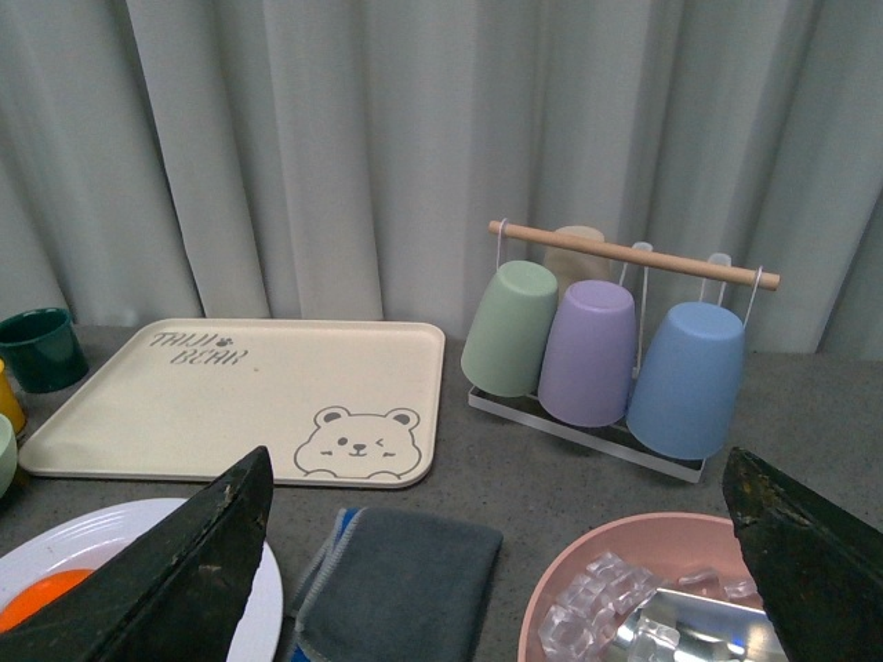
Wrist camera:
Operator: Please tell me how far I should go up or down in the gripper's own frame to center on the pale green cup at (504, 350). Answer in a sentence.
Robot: The TCP, moving up or down in the gripper's own frame to center on the pale green cup at (504, 350), needs to go 18.2 cm down.
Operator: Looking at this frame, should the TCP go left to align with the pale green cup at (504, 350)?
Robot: No.
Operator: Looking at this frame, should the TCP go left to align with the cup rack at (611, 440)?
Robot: No.
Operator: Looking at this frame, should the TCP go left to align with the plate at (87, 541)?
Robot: Yes.
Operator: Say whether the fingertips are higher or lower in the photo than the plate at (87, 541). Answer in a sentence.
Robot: In the photo, the fingertips appear higher than the plate at (87, 541).
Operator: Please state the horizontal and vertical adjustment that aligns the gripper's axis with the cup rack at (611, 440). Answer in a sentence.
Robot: The alignment correction needed for the cup rack at (611, 440) in the gripper's own frame is 14.5 cm right and 26.1 cm down.
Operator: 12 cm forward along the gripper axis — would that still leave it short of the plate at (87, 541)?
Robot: Yes.
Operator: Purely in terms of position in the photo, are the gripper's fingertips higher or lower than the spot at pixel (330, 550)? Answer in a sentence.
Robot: The gripper's fingertips are higher in the photo.
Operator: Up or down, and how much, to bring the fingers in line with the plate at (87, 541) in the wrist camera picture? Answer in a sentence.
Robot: On the wrist cam picture, the plate at (87, 541) is away from where the fingers aim, vertically, by 26.1 cm down.
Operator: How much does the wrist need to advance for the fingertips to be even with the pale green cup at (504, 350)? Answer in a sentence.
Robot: The approach depth from the fingertips to the pale green cup at (504, 350) is about 33.6 cm.
